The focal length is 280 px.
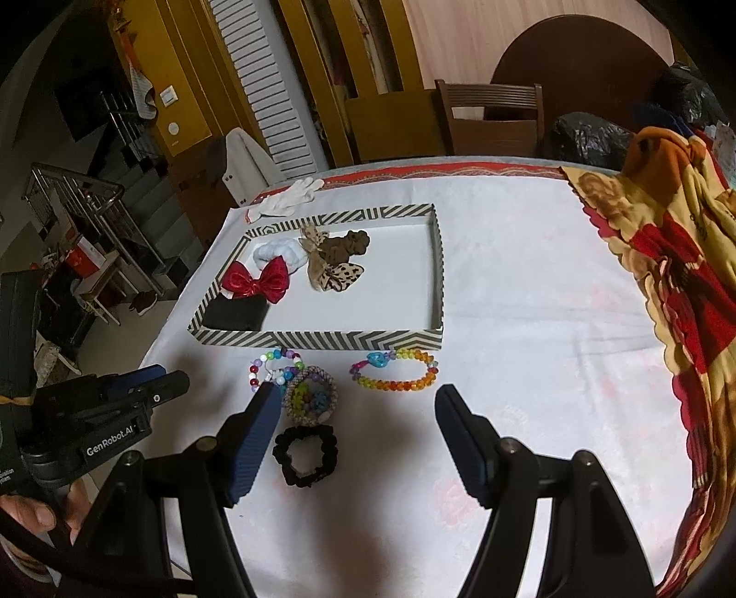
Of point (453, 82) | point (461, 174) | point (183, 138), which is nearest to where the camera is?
point (461, 174)

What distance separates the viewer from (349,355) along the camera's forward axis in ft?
0.965

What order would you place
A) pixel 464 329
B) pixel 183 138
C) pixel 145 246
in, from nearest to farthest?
1. pixel 464 329
2. pixel 183 138
3. pixel 145 246

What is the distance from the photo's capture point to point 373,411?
0.250 metres

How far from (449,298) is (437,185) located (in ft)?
0.948

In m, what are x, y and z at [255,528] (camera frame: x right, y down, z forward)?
(-0.093, 0.200, 0.195)

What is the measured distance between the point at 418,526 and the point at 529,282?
0.955 feet

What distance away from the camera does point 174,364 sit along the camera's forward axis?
1.164ft

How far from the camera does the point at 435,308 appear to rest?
0.299m

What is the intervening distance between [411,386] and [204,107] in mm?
1260

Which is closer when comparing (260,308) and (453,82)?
(260,308)

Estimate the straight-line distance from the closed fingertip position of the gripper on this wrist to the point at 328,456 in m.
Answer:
0.128

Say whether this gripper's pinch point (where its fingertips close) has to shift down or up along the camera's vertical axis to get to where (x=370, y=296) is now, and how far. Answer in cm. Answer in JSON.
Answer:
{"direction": "up", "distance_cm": 5.8}

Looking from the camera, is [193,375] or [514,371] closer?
[514,371]

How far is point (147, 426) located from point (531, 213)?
531 millimetres

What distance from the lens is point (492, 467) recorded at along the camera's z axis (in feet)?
0.214

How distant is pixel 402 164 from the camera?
581 millimetres

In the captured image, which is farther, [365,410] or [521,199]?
[521,199]

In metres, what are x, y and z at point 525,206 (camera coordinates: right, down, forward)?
(0.287, -0.183, 0.389)

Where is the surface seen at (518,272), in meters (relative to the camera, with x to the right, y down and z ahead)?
(0.205, -0.054, 0.310)

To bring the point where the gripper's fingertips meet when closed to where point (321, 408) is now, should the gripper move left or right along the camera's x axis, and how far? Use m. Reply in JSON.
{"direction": "left", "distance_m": 0.033}

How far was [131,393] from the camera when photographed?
4.95 inches

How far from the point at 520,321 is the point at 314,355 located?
22.9cm

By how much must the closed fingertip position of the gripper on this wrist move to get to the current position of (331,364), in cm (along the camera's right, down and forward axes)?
(-2.7, 1.6, 16.5)

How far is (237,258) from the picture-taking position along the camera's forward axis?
442 mm

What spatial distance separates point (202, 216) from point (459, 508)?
1328 mm

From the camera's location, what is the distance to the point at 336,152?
1.044 m
